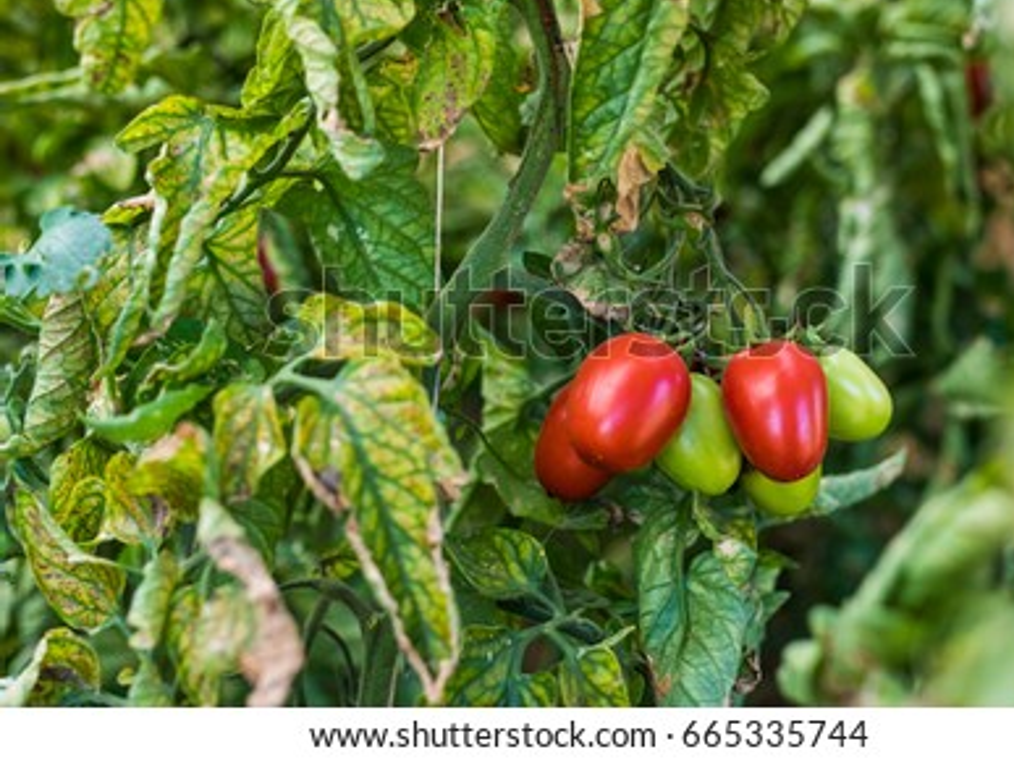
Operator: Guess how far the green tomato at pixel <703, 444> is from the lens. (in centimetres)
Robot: approx. 118cm
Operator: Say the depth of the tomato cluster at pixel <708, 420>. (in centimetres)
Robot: approx. 118cm
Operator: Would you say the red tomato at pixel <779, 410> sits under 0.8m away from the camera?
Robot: no
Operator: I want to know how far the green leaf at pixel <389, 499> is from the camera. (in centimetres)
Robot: approx. 100cm
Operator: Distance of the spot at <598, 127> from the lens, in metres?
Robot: approx. 1.07m
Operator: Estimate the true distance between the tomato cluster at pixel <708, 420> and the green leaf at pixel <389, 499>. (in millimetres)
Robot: approx. 230mm
